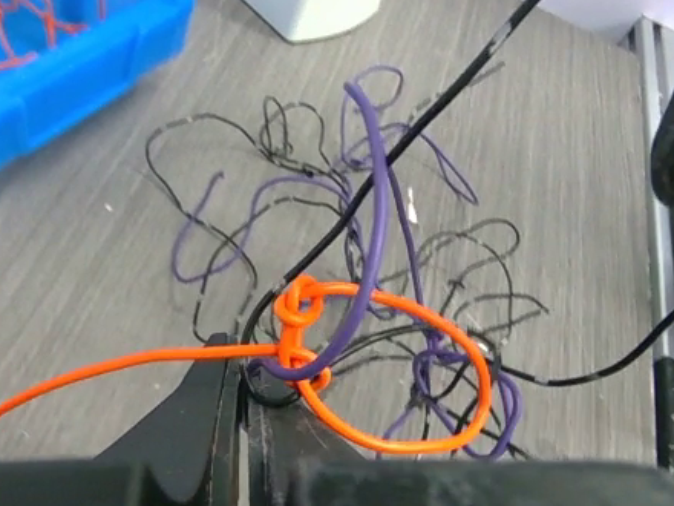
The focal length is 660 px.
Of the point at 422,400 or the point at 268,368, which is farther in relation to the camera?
the point at 422,400

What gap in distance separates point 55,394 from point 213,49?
0.766 ft

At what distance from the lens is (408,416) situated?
0.296m

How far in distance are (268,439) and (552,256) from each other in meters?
0.334

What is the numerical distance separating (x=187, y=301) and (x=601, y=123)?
0.350 meters

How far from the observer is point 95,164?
312 mm

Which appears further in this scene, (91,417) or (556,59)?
(556,59)

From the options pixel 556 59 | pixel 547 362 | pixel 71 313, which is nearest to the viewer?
pixel 71 313

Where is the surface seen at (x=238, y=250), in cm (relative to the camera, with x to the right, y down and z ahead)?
(-4.8, -0.1, 31.5)

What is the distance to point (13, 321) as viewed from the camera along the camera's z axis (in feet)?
0.825

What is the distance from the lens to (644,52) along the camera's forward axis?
59.4 cm

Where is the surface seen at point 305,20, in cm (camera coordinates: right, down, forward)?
(-2.1, -14.2, 41.4)

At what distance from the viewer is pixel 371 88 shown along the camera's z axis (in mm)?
427

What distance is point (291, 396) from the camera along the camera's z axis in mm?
109

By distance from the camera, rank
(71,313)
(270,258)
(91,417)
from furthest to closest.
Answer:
1. (270,258)
2. (71,313)
3. (91,417)

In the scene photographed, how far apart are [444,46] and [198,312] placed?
0.970 ft

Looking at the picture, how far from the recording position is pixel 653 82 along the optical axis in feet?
1.856

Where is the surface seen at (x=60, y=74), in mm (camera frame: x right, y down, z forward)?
(-115, -74, 265)

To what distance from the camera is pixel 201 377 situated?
0.112 meters

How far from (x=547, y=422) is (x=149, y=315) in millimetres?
194

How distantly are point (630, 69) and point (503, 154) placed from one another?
201 millimetres

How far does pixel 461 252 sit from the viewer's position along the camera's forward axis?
371 millimetres

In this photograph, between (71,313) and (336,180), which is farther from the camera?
(336,180)
